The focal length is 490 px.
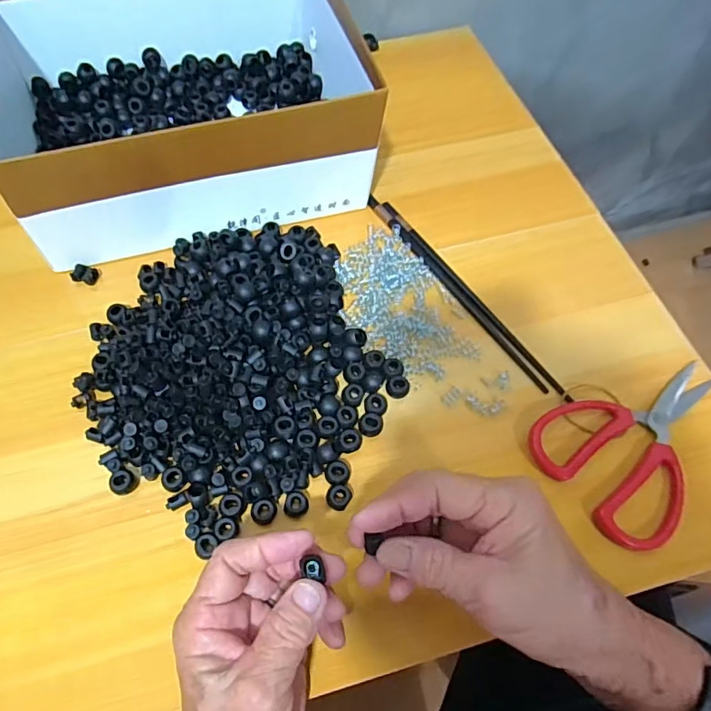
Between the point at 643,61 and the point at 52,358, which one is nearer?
the point at 52,358

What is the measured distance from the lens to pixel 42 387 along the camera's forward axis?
14.01 inches

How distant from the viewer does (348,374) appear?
0.376 meters

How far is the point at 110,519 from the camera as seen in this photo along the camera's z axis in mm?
314

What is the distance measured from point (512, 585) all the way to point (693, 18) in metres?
0.868

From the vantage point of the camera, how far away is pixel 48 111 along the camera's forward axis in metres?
0.458

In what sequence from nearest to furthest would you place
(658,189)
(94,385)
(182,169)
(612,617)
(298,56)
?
(612,617) < (94,385) < (182,169) < (298,56) < (658,189)

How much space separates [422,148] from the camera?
20.61 inches

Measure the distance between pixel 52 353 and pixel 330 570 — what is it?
27.9 centimetres

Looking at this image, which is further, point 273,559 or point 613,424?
point 613,424

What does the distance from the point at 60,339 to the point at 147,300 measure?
0.076 m

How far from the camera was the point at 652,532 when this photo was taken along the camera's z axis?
1.166 feet

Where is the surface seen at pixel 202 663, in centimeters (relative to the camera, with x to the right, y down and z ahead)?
(-7.8, 15.6, 22.4)

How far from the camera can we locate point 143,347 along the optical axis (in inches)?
13.53

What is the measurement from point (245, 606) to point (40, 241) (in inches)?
12.66

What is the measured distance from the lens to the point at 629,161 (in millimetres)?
997

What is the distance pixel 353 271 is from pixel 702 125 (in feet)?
2.905

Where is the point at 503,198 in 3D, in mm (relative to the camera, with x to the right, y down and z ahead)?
(135, -145, 505)

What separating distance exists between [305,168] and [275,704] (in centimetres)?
38.8

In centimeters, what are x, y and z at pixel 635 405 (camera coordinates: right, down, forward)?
(20.9, 4.1, 40.4)

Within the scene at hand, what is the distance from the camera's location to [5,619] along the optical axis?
27.6 centimetres

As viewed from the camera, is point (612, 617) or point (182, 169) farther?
point (182, 169)

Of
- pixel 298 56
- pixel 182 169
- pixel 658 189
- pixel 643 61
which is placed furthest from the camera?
pixel 658 189
